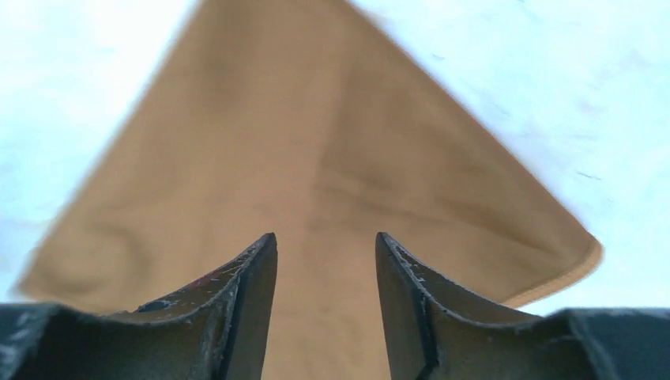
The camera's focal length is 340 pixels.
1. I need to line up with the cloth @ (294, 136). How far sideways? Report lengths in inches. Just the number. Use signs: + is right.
-0.7
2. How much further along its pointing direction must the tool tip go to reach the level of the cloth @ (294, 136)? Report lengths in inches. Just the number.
2.7
